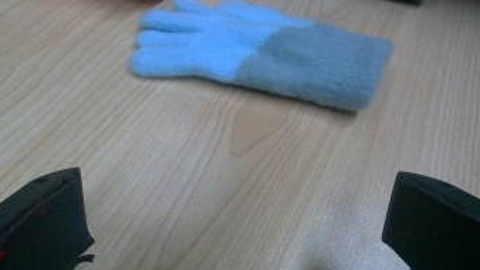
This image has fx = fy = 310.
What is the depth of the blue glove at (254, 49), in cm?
16.4
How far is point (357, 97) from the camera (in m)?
0.141
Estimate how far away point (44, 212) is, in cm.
7.1
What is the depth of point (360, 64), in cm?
14.8
